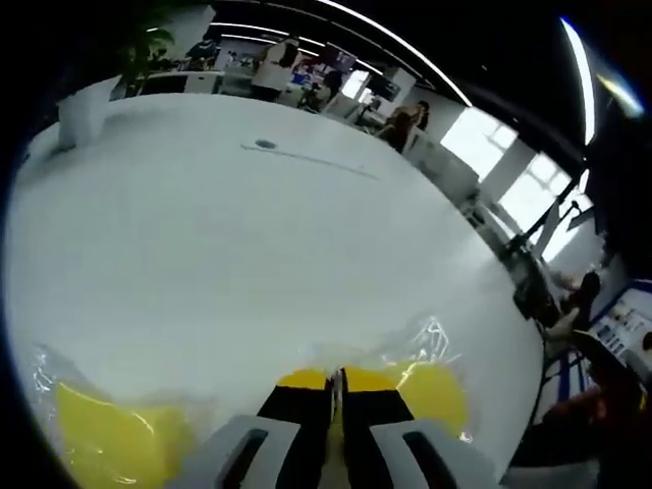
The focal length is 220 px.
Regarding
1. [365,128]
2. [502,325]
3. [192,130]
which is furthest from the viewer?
[365,128]

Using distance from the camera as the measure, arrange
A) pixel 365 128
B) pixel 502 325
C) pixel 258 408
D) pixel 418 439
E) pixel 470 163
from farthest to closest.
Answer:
pixel 470 163, pixel 365 128, pixel 502 325, pixel 258 408, pixel 418 439

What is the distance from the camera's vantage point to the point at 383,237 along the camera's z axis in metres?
0.285

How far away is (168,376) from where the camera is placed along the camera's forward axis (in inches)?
3.27

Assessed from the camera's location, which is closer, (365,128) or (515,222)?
(365,128)

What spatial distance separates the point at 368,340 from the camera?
16.7 cm

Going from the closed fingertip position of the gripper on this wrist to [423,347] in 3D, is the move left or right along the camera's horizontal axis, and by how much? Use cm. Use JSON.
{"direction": "right", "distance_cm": 8.6}

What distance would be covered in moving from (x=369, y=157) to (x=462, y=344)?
54.0cm

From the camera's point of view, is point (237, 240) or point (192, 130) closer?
point (237, 240)

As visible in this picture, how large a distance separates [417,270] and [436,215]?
29.4 cm

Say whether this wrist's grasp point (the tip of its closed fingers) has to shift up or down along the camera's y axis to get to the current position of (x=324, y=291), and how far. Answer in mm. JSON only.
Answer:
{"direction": "up", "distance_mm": 28}

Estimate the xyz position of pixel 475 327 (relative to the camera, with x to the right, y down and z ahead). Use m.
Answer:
(0.199, 0.090, 0.255)

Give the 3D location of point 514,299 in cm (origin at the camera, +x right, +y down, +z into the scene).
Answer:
(48.4, 9.2, 43.4)

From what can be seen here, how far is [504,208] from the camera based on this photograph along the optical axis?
319.9 centimetres

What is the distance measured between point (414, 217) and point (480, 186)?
4550 millimetres

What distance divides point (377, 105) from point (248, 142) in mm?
3426

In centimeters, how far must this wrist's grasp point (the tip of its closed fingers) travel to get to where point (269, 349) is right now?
4.1

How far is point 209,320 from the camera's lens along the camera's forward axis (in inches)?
4.70

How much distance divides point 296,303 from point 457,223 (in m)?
0.580

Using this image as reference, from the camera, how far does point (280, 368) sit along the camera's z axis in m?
0.122

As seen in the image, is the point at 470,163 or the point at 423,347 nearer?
the point at 423,347

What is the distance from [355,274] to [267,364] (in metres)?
0.122

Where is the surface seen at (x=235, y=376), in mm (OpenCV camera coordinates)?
(-60, 66, 106)

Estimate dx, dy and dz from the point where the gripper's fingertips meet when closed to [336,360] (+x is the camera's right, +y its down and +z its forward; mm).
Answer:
(2, 17, 19)

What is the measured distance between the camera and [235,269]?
0.503 feet

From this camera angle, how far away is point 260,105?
0.554 meters

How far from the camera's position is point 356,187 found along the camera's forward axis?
356 millimetres
